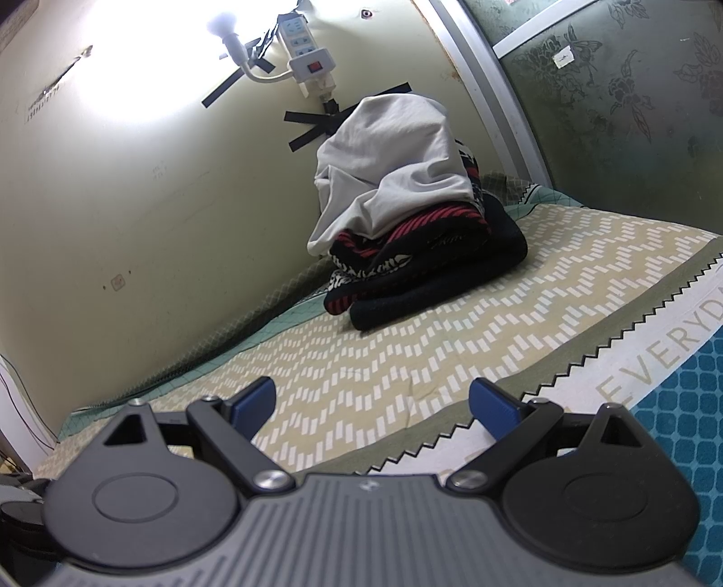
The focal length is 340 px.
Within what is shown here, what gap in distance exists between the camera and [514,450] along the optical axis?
6.6 cm

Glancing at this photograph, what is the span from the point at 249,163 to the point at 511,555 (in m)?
0.572

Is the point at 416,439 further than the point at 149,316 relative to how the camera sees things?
No

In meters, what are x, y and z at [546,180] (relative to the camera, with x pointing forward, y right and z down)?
(0.468, 0.285, -0.205)

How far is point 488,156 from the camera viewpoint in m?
0.538

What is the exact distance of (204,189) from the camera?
48.5cm

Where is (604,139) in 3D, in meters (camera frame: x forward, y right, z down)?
(0.306, 0.290, -0.208)

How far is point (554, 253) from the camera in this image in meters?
0.234

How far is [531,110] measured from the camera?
1.360 ft

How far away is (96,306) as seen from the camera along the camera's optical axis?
1.589 ft

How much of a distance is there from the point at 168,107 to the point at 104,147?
150 mm

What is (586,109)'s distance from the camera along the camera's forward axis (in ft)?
0.997

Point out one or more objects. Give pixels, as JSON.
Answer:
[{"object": "dark glass panel", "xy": [633, 99]}, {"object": "light grey garment", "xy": [388, 166]}]

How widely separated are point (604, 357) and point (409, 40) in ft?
2.038

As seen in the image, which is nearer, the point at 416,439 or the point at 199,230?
the point at 416,439

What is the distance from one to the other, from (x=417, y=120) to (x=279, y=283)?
13.35 inches

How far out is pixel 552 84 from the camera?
0.332 meters
